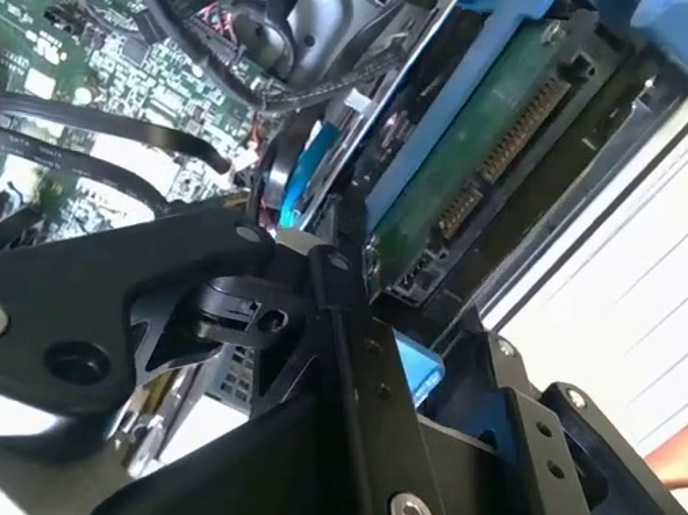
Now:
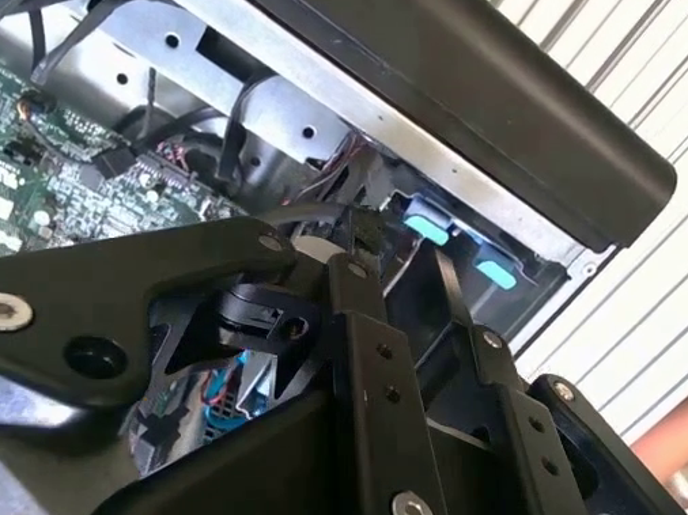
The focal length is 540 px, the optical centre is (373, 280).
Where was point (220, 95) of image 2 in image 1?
out of view
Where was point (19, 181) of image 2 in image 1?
[61, 55]
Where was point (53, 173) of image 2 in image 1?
[96, 46]
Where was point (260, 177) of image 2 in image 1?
[314, 59]
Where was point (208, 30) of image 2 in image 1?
out of view
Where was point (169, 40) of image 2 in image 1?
out of view
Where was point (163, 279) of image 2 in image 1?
on the gripper
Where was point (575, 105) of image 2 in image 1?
out of view
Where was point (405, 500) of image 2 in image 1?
on the gripper
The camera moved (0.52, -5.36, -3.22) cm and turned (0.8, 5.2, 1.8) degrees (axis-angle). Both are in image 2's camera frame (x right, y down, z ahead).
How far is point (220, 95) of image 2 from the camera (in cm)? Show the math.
Same point in image 1: out of view, so can't triangulate
Estimated depth ≈ 21.3 cm
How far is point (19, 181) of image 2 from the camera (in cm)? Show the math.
Same point in image 1: (61, 55)
Lens distortion: small
Corrected for the turn = (61, 55) rotated by (-0.8, -5.2, -1.8) degrees = (-13, 62)
Parallax in y = 62 − 181 = -119 px
Pixels from centre = 62 − 280 = -218 px
Depth = (focal length × move down − pixels from centre × move ahead) ÷ parallax = (540 × (-5.36) − (-218) × (-3.22)) ÷ (-119) = (-2894.4 − 701.96) ÷ (-119) = -3596.36 ÷ (-119) = 30.2 cm
